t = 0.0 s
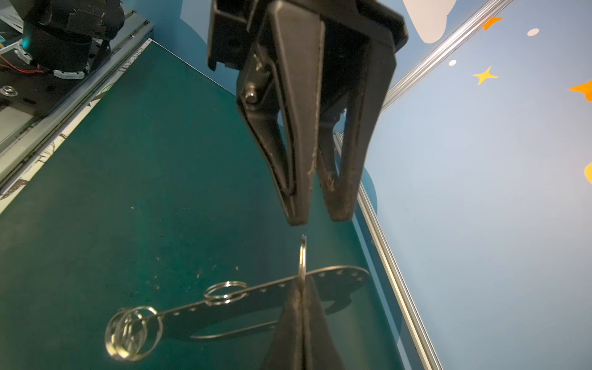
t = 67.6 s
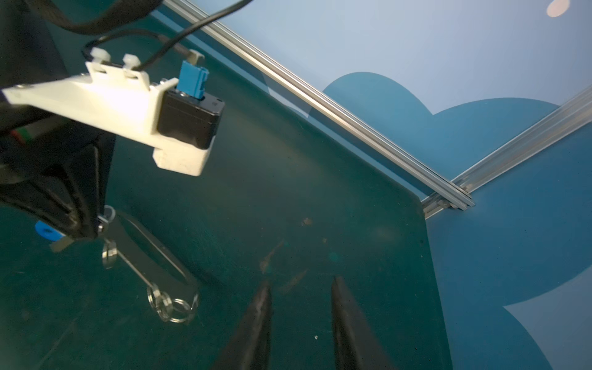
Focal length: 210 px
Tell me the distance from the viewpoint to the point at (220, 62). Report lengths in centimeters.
54.0 centimetres
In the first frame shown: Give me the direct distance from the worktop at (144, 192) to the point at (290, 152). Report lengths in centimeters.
31.6 centimetres
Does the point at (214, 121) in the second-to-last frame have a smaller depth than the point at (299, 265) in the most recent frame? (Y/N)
N
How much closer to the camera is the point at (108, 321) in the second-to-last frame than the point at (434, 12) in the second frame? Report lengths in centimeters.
17.3 centimetres
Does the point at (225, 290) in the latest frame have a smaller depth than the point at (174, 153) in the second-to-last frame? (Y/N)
Y
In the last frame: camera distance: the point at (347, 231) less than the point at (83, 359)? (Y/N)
N
